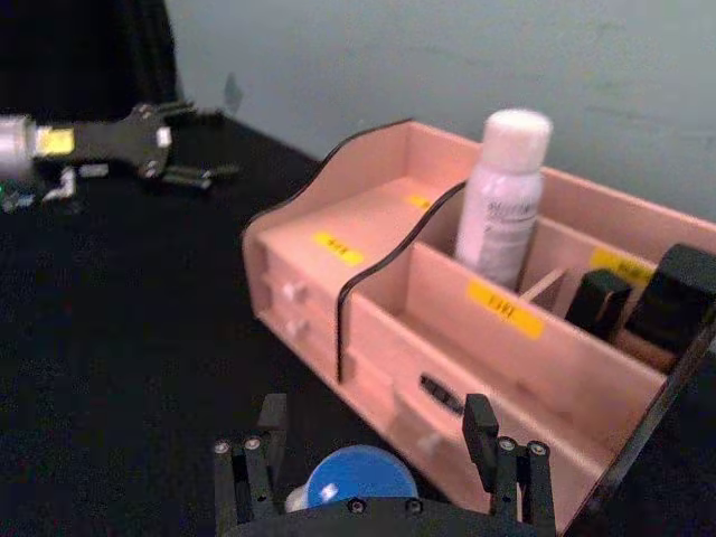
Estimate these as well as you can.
> camera to the white bottle at <506, 200> distance pls
Answer in millimetres.
251 millimeters
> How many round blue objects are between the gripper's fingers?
There is one round blue object between the gripper's fingers.
> Estimate the true distance between the spot at <583, 60> and the blue lid at <360, 480>. Answer in millimetres.
363 millimeters
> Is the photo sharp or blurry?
The photo is somewhat blurry and grainy.
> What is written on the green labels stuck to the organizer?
The labels on the organizer are yellow, not green, and their writing is too blurry to read.
